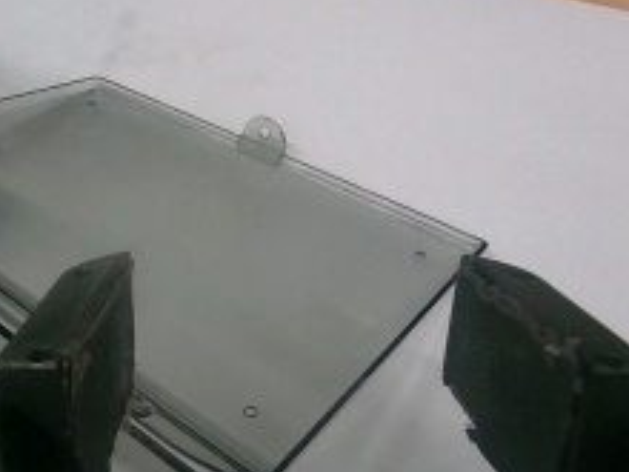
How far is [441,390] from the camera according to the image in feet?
0.58

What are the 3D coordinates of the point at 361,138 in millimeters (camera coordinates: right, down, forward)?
(18, -38, 254)

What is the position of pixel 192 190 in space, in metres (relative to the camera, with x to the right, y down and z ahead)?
(-0.046, -0.017, 0.231)

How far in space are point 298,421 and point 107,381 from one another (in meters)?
0.10

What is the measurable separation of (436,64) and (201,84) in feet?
0.34

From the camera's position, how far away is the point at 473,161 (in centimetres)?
24.5

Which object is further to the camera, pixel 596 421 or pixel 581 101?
pixel 581 101

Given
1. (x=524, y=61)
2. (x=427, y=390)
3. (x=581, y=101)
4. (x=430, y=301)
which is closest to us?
(x=427, y=390)

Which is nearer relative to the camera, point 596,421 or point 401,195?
point 596,421

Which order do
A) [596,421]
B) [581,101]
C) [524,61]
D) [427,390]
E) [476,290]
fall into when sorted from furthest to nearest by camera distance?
1. [524,61]
2. [581,101]
3. [427,390]
4. [476,290]
5. [596,421]

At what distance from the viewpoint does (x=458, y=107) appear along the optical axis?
0.882 feet

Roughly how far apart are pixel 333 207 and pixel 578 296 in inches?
3.27

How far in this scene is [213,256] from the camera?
0.21 metres

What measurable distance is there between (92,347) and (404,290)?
0.457 feet

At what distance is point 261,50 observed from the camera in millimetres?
299

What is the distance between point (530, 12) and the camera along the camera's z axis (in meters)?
0.32

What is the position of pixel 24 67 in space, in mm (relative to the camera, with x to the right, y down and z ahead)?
(-140, -82, 290)

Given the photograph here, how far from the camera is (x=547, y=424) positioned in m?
0.08

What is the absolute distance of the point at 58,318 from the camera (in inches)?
2.92

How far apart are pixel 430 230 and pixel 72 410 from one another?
0.17m

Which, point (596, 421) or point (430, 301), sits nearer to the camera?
point (596, 421)

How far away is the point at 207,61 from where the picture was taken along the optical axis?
292 millimetres
